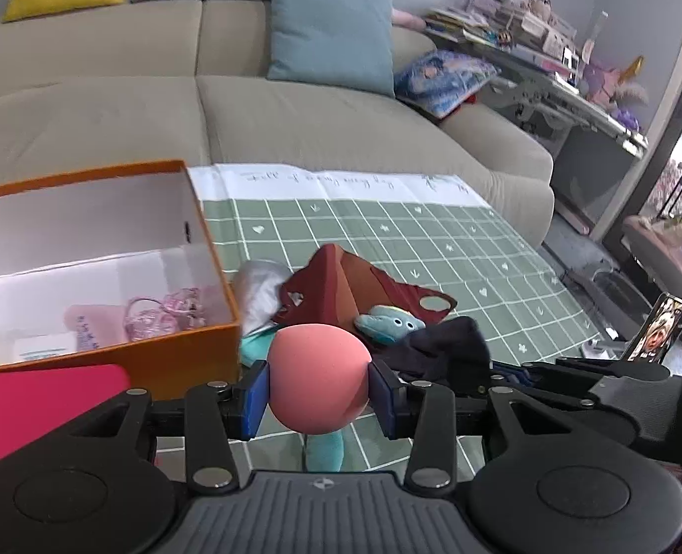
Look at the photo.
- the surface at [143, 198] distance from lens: 0.325 meters.
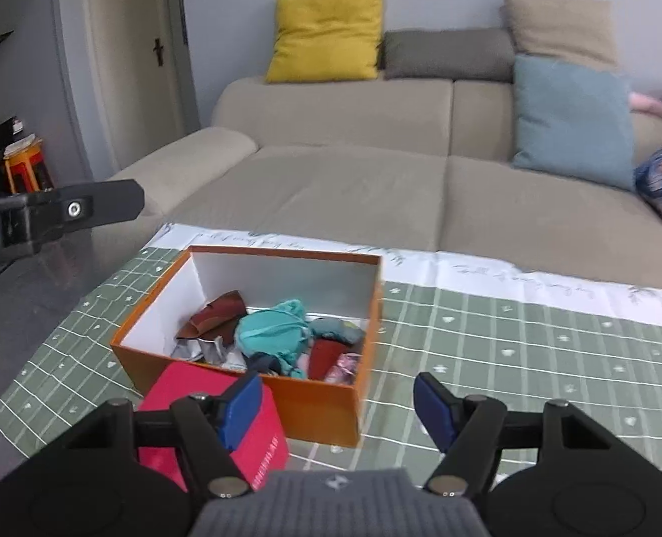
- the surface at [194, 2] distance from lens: 1.343 meters.
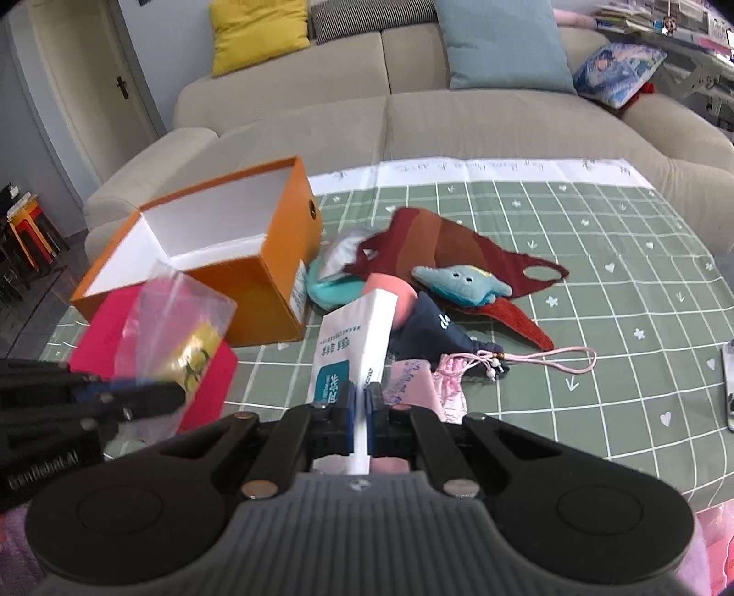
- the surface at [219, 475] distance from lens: 0.067 meters.
